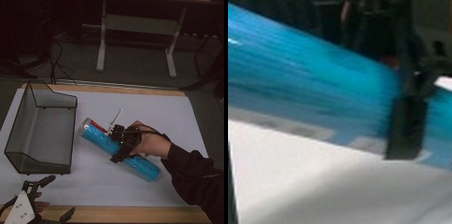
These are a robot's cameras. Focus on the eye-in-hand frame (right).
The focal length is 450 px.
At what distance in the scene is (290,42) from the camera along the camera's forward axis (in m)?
0.254

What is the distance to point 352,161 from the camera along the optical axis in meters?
0.473

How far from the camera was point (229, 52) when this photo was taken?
23.5 cm

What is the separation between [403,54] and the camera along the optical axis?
0.873ft

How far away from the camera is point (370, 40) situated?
1.040ft

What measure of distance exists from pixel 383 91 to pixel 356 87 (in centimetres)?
2.0

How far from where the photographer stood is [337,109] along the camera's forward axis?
0.263 meters

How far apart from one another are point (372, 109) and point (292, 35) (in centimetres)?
6.3

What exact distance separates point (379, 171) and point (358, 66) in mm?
193

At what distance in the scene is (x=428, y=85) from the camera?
0.264 m

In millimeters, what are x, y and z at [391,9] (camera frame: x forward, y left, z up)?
(269, -32, 61)

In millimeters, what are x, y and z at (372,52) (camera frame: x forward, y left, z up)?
(321, -25, 42)

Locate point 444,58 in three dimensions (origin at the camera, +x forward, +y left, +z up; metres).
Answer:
(0.255, -0.061, 0.031)

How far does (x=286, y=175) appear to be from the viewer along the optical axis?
1.524ft

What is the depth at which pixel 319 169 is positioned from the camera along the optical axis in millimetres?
467
